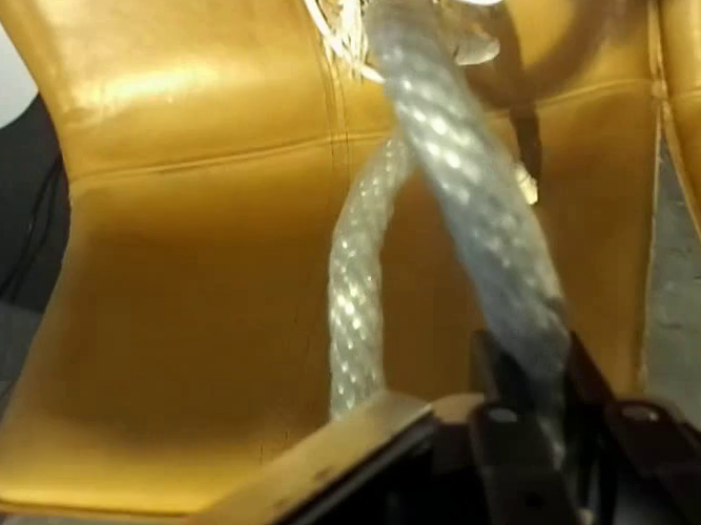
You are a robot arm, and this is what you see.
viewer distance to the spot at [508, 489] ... 97 mm
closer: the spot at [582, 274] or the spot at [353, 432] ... the spot at [353, 432]
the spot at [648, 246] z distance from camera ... 389 mm
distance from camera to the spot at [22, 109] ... 1452 mm
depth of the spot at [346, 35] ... 504 mm
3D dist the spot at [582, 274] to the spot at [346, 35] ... 226 mm
